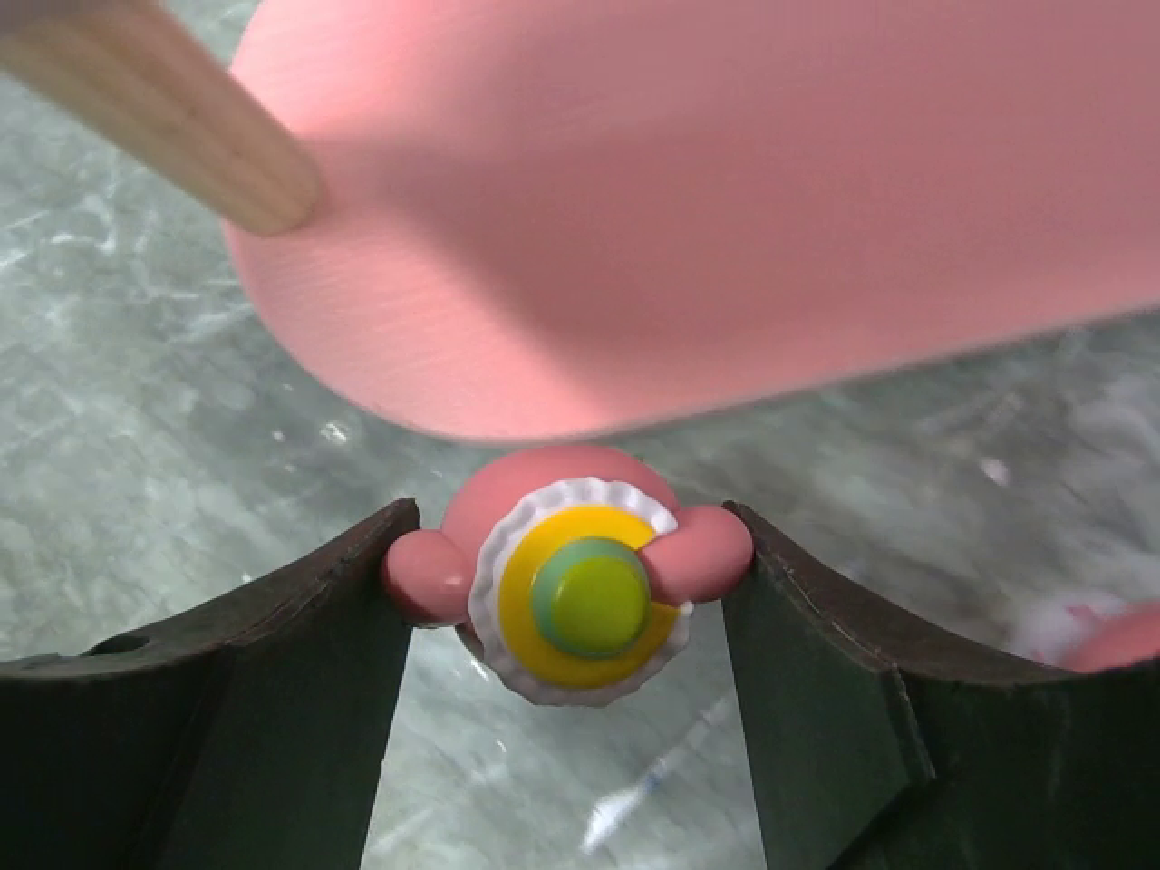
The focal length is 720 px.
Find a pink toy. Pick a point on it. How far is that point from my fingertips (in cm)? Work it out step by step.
Where the fingertips would meet: at (568, 519), depth ≈ 14.9 cm
Pink toy: at (570, 566), depth ≈ 9.4 cm
Forward = object depth - fingertip depth = 9.4 - 14.9 = -5.5 cm
Right of the fingertips ≈ 0.2 cm
Down from the fingertips ≈ -0.1 cm
Total distance = √(forward² + right² + down²) = √((-5.5)² + 0.2² + (-0.1)²) = 5.5 cm
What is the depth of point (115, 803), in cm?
5.9
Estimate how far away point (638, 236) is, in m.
0.185
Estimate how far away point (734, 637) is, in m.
0.130
